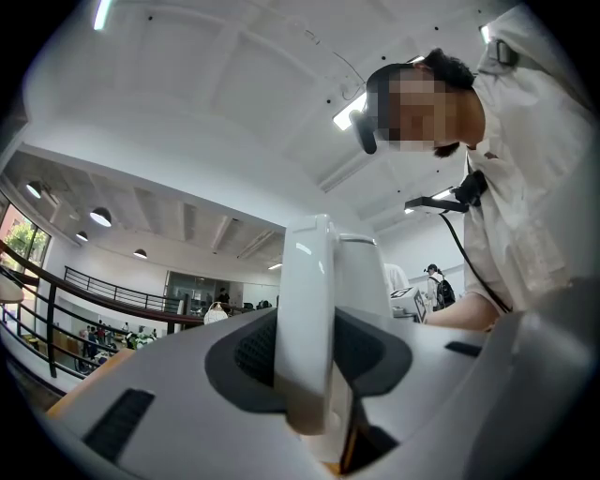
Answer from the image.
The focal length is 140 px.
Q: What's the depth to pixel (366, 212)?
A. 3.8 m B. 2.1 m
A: A.
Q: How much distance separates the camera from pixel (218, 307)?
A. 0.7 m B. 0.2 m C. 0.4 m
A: A.
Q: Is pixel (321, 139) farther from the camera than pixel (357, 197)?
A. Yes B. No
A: B.
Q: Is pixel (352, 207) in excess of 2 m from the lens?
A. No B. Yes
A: B.
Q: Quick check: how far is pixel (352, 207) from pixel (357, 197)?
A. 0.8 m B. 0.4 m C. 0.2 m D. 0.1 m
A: B.
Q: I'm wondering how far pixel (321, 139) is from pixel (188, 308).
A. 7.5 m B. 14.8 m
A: A.
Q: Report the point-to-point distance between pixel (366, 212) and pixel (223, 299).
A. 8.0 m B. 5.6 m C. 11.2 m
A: B.
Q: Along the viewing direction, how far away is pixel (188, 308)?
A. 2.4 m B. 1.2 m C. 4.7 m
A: C.
